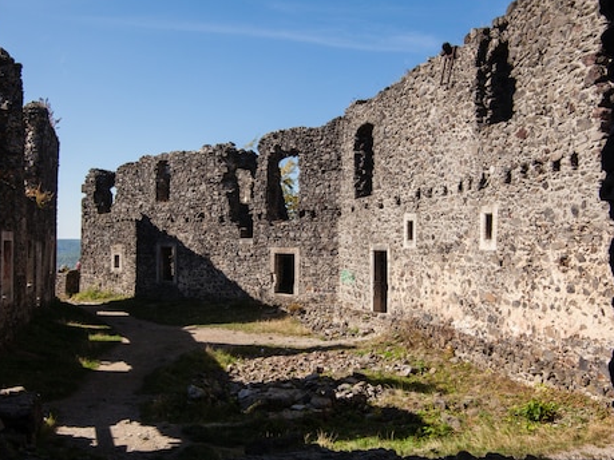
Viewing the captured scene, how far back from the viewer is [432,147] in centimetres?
1499

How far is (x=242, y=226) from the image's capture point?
24.3 m

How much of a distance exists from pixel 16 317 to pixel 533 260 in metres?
11.4

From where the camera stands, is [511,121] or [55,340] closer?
[511,121]

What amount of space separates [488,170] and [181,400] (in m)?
7.01

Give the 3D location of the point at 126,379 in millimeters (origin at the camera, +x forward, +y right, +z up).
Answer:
(12241, -3424, -2827)

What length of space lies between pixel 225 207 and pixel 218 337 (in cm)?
786

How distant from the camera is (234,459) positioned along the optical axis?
6.17m

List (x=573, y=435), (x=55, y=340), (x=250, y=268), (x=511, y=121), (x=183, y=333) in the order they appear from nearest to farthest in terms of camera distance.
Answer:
(x=573, y=435) < (x=511, y=121) < (x=55, y=340) < (x=183, y=333) < (x=250, y=268)

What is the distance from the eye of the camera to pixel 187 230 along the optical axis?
1007 inches

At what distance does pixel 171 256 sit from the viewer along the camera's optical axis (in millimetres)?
26441

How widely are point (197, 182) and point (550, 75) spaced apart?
16.9 meters

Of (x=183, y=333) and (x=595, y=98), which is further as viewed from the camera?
(x=183, y=333)

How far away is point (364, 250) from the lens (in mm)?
18884

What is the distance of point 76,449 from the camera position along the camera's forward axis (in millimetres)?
7286

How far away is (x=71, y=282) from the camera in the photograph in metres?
30.8

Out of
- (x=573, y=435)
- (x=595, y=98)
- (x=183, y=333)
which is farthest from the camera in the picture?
(x=183, y=333)

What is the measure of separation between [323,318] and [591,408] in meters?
11.5

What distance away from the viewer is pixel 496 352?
11836mm

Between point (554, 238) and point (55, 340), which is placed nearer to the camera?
point (554, 238)

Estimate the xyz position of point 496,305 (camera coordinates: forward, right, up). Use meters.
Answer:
(12.06, 3.51, -1.40)

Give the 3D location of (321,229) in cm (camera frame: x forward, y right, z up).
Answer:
(2137, 48, 2)

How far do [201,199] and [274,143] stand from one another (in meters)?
4.19
